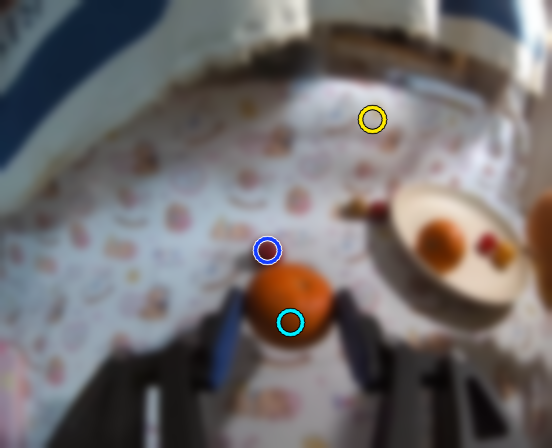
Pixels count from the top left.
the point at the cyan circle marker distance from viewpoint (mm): 102
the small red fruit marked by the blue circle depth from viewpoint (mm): 205
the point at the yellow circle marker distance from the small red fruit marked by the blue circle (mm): 172
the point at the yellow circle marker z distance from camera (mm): 222
